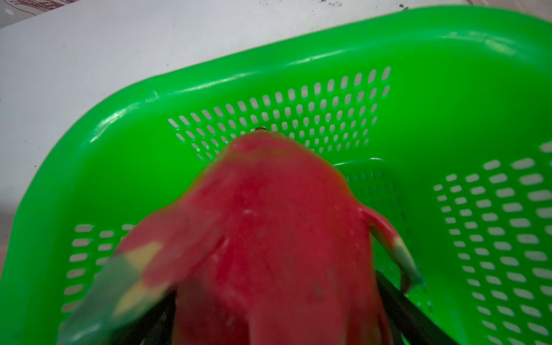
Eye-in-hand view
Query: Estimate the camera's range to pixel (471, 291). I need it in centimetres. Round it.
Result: 12
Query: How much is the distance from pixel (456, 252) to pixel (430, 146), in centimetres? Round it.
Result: 7
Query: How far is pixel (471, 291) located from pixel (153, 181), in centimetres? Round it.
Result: 22
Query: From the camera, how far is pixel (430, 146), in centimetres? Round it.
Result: 13
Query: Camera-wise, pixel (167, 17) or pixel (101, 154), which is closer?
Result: pixel (101, 154)
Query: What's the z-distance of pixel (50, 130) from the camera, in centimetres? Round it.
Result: 25
